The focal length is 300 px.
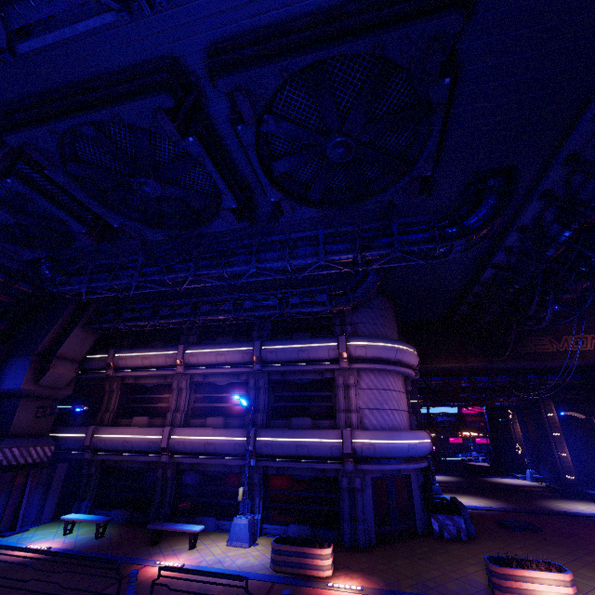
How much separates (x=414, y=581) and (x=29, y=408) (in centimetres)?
1979

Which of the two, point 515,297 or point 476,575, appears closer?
point 476,575

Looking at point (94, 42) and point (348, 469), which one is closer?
point (94, 42)

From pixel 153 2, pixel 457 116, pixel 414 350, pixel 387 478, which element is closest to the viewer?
pixel 153 2

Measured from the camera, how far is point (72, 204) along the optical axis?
10.8 meters

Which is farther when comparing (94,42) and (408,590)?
(408,590)

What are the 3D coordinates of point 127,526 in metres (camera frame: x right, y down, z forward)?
(-8.76, 11.83, 15.35)

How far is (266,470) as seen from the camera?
49.9 ft

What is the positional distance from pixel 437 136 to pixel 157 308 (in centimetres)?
1574

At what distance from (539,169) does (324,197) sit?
7.19 meters

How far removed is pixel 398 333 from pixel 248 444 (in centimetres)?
1105

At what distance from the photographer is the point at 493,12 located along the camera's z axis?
20.4ft

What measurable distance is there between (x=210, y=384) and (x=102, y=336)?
9.78 meters

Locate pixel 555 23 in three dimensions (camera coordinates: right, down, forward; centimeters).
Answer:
(554, -587, 638)

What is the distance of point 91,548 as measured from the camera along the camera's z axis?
12.5 meters

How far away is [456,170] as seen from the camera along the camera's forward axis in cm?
1000

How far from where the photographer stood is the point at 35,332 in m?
16.9

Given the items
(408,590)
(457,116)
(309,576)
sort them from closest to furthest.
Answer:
(457,116) → (408,590) → (309,576)

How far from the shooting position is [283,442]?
14.7m

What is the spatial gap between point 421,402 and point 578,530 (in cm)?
1820

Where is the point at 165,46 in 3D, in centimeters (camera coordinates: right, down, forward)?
(-305, -578, 684)

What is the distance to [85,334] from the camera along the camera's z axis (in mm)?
17922

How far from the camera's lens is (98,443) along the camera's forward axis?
17.0 meters
